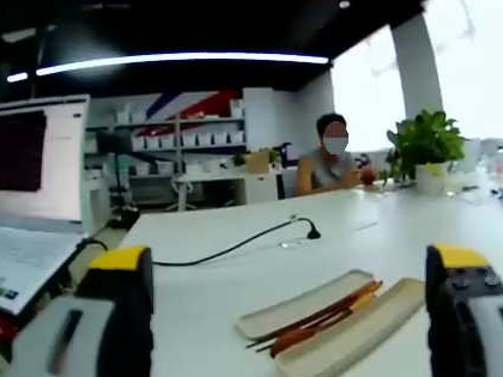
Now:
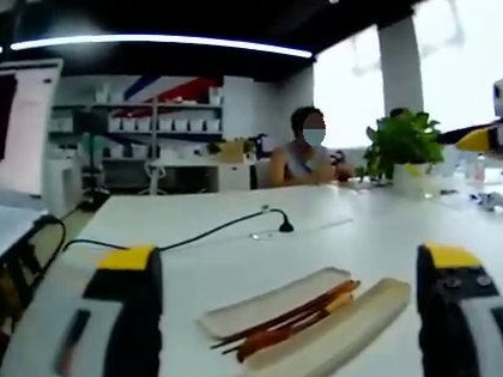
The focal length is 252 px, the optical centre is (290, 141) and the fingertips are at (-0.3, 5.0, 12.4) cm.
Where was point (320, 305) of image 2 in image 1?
[345, 305]
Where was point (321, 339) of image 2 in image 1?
[342, 335]
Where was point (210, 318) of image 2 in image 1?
[244, 322]
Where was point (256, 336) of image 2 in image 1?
[287, 336]
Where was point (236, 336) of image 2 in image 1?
[268, 336]
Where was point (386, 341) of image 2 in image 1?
[404, 335]
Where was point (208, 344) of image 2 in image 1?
[244, 344]
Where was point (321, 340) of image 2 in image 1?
[342, 336]
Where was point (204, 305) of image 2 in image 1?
[240, 311]
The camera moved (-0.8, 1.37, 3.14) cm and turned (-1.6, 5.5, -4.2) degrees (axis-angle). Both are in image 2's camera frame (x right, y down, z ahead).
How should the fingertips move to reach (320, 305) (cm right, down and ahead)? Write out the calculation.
In image 1: (345, 305)
Lens distortion: too large to triangulate
Depth ≈ 28.3 cm
Right of the camera ≈ 4.0 cm
Down from the camera ≈ 22.1 cm
From the fingertips = (right, down, depth) - fingertips = (4.0, 22.1, 28.3) - (-0.3, 5.0, 12.4) = (4.3, 17.1, 15.9) cm
Between the fingers? no
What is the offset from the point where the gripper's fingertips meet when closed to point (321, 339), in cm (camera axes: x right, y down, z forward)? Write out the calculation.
In image 1: (342, 335)
Lens distortion: too large to triangulate
Depth ≈ 21.3 cm
Right of the camera ≈ 3.4 cm
Down from the camera ≈ 22.0 cm
From the fingertips = (right, down, depth) - fingertips = (3.4, 22.0, 21.3) - (-0.3, 5.0, 12.4) = (3.7, 17.0, 8.9) cm
Between the fingers? no
